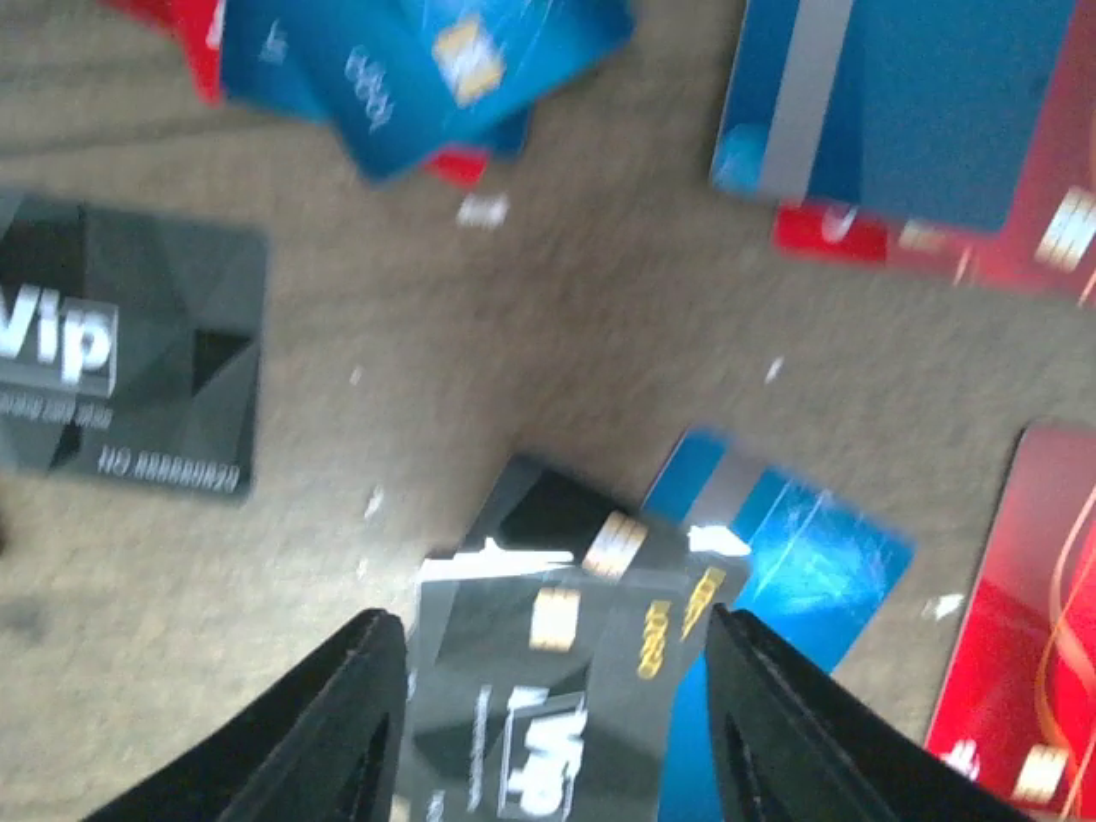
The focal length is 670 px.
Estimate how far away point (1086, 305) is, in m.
0.124
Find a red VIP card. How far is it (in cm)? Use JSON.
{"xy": [1014, 723], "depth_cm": 14.1}
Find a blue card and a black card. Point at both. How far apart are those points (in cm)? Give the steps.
Blue card: pixel (896, 110), depth ≈ 11.5 cm
Black card: pixel (131, 312), depth ≈ 12.5 cm
Offset in the image plane ≈ 14.3 cm
Depth offset = 12.5 - 11.5 = 1.0 cm
Total distance = √(offset in the image plane² + depth offset²) = √(14.3² + 1.0²) = 14.3 cm
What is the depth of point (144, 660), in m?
0.140
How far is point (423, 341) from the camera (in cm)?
12.6
